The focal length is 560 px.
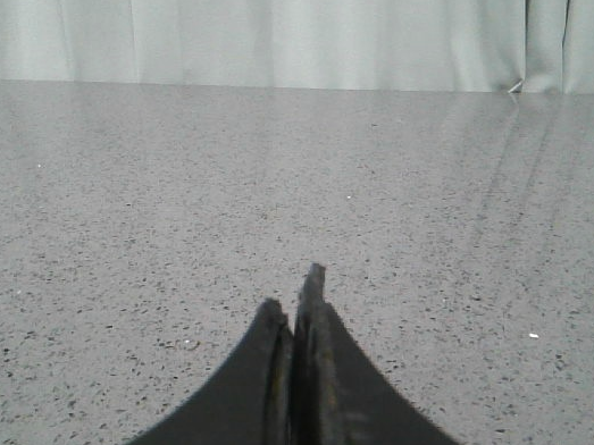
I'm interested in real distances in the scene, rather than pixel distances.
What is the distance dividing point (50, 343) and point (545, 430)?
0.206m

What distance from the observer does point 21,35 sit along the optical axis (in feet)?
2.450

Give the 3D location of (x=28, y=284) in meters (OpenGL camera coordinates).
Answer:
(-0.139, -0.032, -0.293)

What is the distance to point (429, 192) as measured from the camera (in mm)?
422

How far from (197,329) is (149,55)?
583 millimetres

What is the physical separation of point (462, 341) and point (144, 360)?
0.142 meters

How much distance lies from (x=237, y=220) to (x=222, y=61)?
445mm

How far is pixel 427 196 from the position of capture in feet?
1.362

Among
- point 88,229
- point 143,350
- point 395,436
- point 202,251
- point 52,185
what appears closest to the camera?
point 395,436

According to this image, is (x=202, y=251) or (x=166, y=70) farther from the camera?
(x=166, y=70)

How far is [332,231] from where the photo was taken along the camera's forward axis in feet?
1.175

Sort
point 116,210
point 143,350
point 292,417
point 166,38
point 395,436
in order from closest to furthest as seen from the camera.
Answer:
point 395,436 → point 292,417 → point 143,350 → point 116,210 → point 166,38

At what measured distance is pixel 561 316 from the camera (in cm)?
27.6

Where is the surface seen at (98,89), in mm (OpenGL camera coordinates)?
(-258, 174, -728)

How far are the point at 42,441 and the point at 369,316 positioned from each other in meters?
0.148

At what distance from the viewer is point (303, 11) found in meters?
0.733

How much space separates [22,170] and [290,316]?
0.952 ft

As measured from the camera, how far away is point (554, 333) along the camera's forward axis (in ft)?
0.863

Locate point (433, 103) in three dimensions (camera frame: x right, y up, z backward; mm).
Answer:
(171, 149, -697)

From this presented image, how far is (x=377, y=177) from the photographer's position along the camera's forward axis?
0.451 metres

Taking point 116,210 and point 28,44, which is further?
point 28,44

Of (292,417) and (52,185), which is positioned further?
(52,185)

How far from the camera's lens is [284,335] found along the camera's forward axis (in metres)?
0.111
